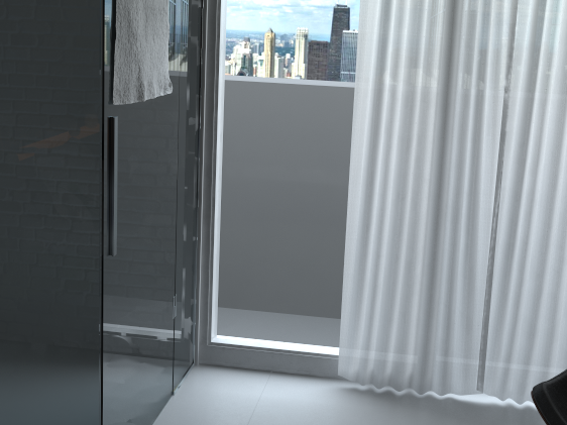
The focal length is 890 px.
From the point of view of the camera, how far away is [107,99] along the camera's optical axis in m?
2.70

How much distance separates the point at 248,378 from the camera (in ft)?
13.1

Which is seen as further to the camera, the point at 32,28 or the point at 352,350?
the point at 352,350

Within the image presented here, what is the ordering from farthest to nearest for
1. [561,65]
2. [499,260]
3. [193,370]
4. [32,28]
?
[193,370], [499,260], [561,65], [32,28]

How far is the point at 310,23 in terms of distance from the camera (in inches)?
148

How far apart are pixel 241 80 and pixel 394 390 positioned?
1.52 meters

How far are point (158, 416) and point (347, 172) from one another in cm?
129

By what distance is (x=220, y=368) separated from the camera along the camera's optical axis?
4.08 m

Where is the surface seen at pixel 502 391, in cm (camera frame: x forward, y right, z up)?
(383, 94, -76)

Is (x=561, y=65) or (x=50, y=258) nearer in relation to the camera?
(x=50, y=258)

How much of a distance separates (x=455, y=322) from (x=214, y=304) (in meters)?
1.09

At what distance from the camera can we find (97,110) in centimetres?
268

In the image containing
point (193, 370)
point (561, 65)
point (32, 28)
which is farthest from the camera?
point (193, 370)

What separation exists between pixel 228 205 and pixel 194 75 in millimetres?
627

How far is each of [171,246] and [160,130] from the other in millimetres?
519

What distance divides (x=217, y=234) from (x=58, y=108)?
1451 millimetres

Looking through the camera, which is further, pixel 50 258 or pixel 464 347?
pixel 464 347

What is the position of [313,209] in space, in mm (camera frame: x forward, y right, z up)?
(3936, 131, 14)

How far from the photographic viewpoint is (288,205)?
3.95 m

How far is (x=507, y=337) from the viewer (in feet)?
12.5

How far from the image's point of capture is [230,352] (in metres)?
4.08

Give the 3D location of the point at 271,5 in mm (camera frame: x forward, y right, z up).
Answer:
(3771, -49, 880)

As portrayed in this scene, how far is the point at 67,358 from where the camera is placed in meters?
2.88
